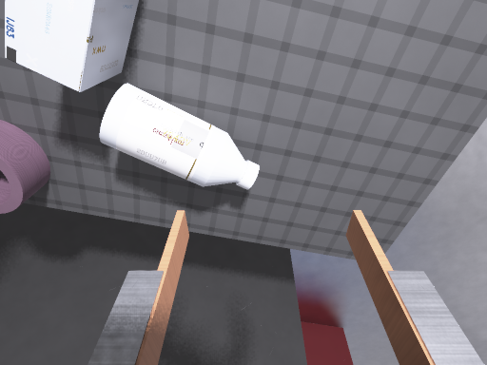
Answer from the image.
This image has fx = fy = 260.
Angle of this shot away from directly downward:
34°
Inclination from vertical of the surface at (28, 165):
0°
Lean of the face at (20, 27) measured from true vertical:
90°
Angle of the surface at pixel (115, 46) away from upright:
0°
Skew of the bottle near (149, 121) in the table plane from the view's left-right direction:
28°
